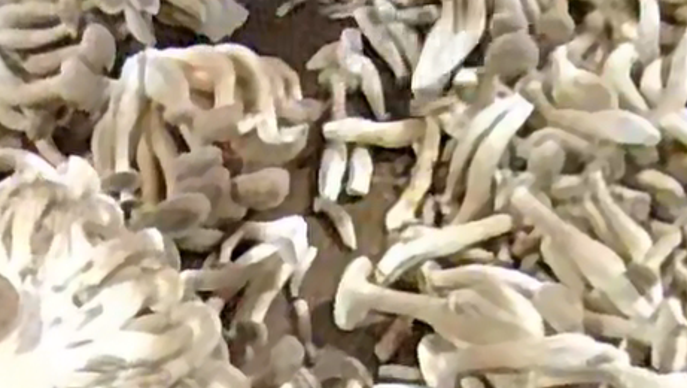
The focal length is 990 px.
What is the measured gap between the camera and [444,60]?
2.287 feet

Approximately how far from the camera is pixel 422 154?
0.681m

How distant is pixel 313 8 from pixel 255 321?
301 millimetres

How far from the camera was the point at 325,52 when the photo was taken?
0.740m

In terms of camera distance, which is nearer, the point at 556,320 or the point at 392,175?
the point at 556,320

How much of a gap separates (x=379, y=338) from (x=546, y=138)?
0.168 metres

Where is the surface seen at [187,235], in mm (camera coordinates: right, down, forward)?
(-96, 25, 602)

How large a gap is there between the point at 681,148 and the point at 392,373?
228 millimetres

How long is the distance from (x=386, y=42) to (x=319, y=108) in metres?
0.102

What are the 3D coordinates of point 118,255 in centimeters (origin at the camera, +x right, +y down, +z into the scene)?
(-11.5, 3.2, 49.6)

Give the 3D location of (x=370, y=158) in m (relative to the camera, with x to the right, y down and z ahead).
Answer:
(0.017, -0.024, 0.684)

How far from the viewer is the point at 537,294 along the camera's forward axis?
0.569 meters

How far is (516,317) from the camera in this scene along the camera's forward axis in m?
0.560

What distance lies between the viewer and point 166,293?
54.0cm

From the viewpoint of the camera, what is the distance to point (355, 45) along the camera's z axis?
74.7cm

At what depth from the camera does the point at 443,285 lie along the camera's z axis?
589 millimetres

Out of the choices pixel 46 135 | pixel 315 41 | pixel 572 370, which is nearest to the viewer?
pixel 572 370

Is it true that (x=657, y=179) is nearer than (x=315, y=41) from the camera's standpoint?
Yes

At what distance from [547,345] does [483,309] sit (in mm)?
42

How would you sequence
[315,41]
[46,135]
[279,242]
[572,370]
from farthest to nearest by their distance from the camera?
[315,41] → [46,135] → [279,242] → [572,370]

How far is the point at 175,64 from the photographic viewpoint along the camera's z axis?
62.0 centimetres

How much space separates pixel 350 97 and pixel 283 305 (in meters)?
0.170

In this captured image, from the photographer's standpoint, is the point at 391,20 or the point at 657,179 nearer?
the point at 657,179
